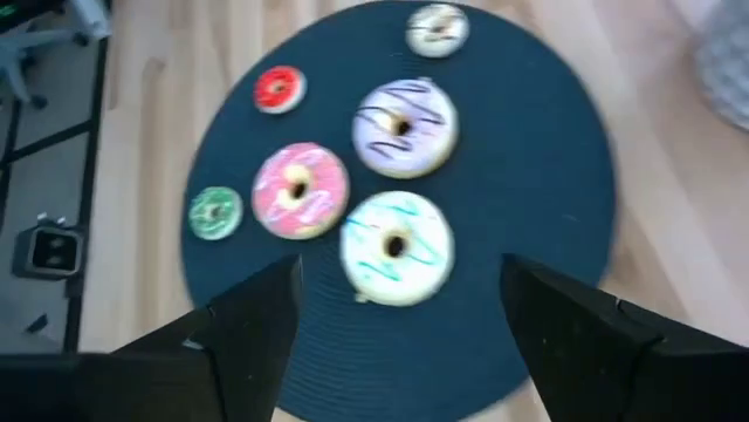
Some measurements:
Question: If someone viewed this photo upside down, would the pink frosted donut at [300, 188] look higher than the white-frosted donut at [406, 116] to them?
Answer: yes

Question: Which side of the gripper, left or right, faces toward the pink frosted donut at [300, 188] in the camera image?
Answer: left

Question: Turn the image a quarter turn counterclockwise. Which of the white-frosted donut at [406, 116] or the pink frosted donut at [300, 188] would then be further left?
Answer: the white-frosted donut

